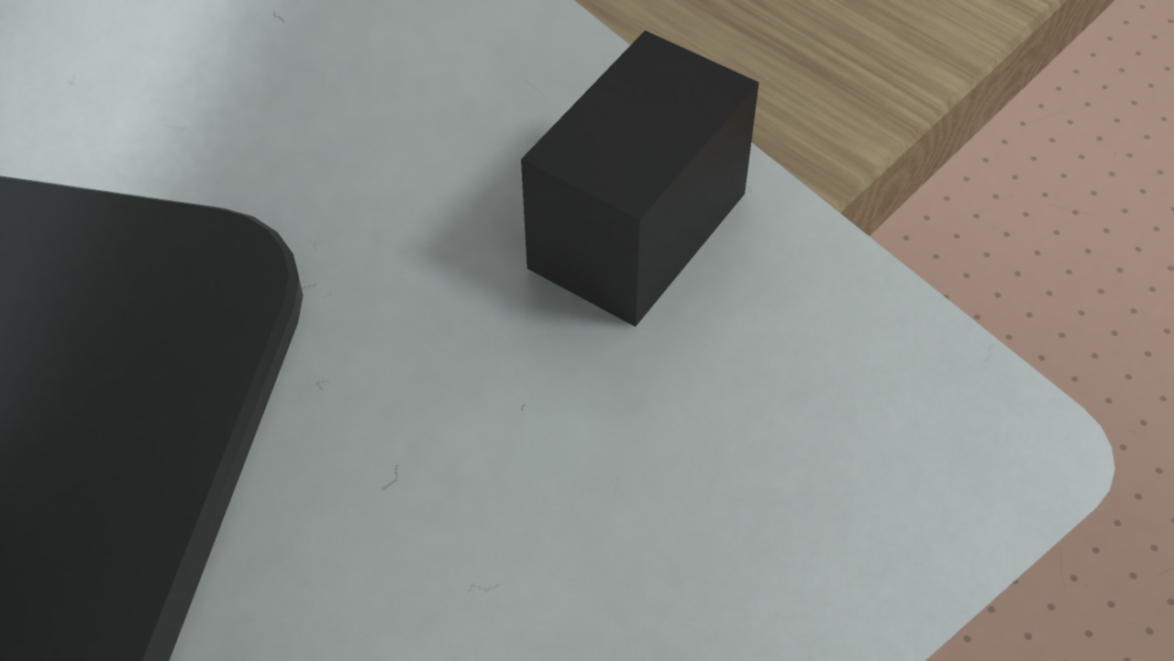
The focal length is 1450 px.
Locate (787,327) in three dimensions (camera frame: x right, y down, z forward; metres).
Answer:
(0.046, -0.001, 0.336)

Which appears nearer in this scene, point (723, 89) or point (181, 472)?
point (181, 472)

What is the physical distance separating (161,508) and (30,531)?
0.026m

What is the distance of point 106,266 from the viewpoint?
0.334 meters

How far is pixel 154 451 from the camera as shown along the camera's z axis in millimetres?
304

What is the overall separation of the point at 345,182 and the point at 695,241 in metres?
0.089

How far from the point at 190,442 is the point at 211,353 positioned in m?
0.023

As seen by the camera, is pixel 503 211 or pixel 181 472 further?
pixel 503 211

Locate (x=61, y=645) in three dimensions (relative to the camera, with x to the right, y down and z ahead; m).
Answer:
(-0.101, 0.060, 0.278)

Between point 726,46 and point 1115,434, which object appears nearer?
point 726,46

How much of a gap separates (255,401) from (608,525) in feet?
0.265

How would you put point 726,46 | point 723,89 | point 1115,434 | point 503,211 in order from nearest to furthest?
point 723,89 < point 503,211 < point 726,46 < point 1115,434

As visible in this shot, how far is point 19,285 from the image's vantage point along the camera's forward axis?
0.330 meters

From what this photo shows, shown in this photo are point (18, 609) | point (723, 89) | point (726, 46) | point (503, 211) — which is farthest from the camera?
point (726, 46)

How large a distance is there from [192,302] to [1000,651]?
82.6 cm

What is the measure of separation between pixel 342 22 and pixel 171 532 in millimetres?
164

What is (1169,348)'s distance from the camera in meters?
1.179

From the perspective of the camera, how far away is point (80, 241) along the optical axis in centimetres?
33.8

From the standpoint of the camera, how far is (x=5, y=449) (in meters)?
0.305

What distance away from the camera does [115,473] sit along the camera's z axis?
0.988ft

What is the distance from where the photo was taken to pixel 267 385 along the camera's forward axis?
0.319 m

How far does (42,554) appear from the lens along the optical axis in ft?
0.951

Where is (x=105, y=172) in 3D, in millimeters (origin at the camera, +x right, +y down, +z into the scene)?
(-121, -40, 365)
